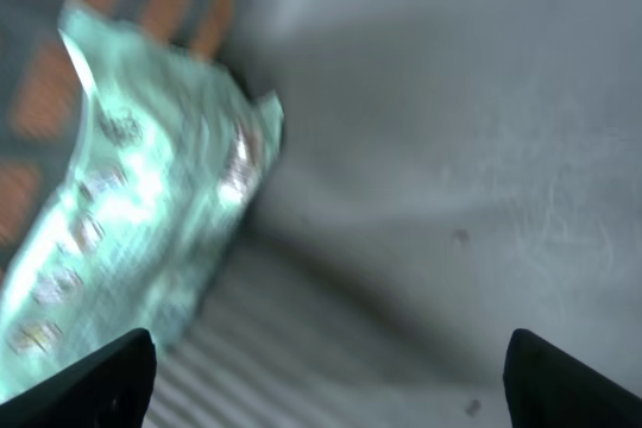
Q1. How far left or right, up or down, and forward or back must the fingertips move to reach the pale green packet located at 117,259? I need it in cm. Roughly is fine. Don't use digits.
A1. left: seven centimetres, up: zero centimetres, forward: four centimetres

